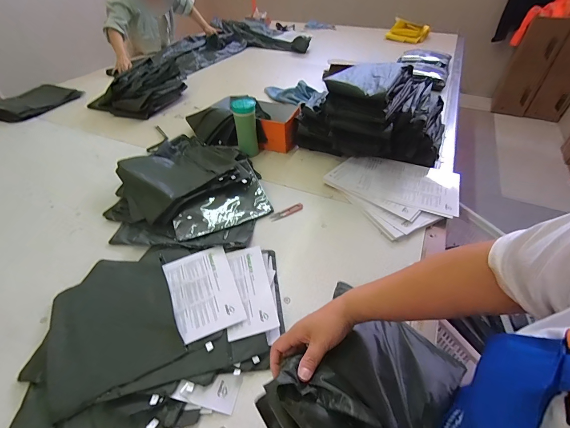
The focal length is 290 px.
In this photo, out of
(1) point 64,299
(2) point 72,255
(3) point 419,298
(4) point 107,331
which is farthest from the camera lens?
(2) point 72,255

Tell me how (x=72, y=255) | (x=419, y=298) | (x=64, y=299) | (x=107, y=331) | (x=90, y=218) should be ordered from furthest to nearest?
(x=90, y=218)
(x=72, y=255)
(x=64, y=299)
(x=107, y=331)
(x=419, y=298)

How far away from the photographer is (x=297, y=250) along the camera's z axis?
2.351 ft

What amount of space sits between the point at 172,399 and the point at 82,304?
0.282 metres

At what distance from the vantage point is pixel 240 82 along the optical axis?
5.798ft

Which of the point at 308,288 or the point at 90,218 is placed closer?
the point at 308,288

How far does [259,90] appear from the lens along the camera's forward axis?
1.833m

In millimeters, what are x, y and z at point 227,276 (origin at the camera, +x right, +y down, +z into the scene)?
(-126, 136, 625)

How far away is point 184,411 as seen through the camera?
1.503 feet

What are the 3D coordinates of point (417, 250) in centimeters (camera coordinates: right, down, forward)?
(32.4, 9.0, 69.7)

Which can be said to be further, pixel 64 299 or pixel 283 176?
pixel 283 176

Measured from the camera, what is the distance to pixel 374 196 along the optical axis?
82.9 centimetres

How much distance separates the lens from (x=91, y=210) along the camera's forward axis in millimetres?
831

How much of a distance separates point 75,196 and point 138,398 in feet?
2.184

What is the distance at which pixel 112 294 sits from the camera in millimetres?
601

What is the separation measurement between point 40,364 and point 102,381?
0.427ft

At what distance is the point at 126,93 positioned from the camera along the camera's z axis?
4.224ft

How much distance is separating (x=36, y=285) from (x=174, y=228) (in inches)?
12.76

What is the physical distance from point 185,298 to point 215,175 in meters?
0.362

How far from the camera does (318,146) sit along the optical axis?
40.34 inches

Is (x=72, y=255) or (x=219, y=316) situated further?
(x=72, y=255)

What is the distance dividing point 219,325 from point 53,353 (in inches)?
11.63

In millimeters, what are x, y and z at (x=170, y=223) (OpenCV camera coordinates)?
(-311, 25, 772)
